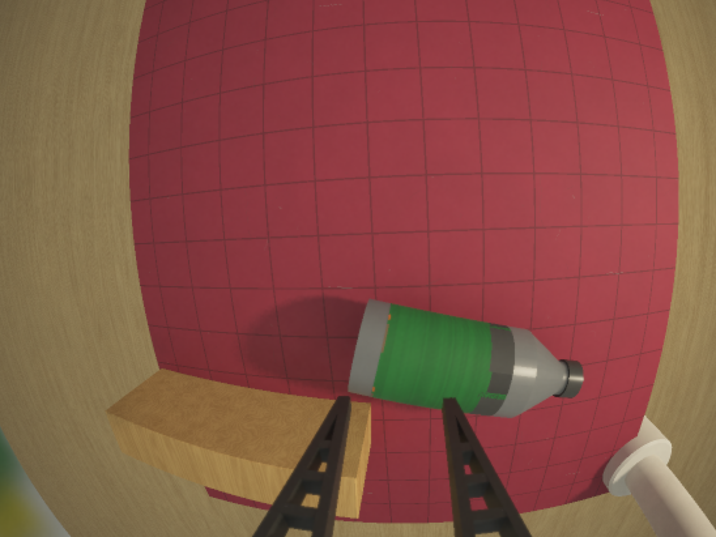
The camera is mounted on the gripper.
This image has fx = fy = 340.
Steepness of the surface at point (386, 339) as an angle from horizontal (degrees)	39 deg
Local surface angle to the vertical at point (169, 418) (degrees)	0 deg
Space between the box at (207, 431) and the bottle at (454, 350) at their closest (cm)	4 centimeters
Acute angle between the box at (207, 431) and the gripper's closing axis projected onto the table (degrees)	1 deg
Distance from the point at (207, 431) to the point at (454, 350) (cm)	19 centimeters
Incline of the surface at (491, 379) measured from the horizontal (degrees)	16 deg
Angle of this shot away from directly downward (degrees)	15 deg
